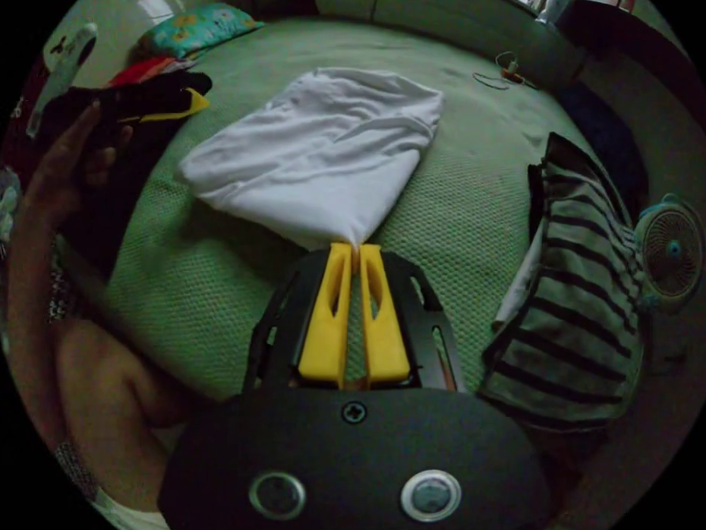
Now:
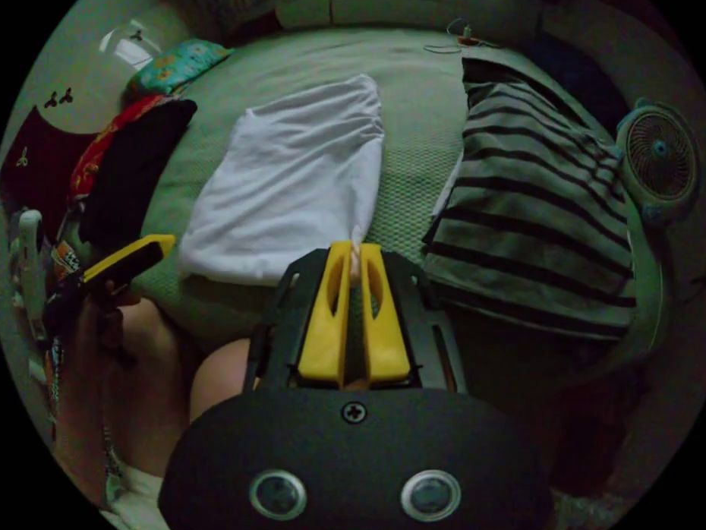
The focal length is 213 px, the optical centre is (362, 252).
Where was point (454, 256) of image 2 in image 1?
[518, 377]
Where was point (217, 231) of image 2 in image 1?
moved
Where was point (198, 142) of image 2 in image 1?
[207, 131]
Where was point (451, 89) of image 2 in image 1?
[510, 142]
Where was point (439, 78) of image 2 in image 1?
[497, 122]
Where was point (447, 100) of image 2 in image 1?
[509, 158]
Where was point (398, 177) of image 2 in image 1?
[469, 262]
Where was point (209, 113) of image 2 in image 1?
[225, 92]
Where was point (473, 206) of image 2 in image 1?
[547, 334]
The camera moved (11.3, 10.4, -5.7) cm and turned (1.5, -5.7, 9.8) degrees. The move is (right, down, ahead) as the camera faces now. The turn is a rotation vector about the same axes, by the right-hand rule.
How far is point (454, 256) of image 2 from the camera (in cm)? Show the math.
Same point in image 1: (518, 377)
Lens distortion: too large to triangulate
Depth by eye ≈ 20.6 cm
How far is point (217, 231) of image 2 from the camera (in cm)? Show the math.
Same point in image 1: it moved, so can't triangulate
Depth by eye ≈ 25.9 cm
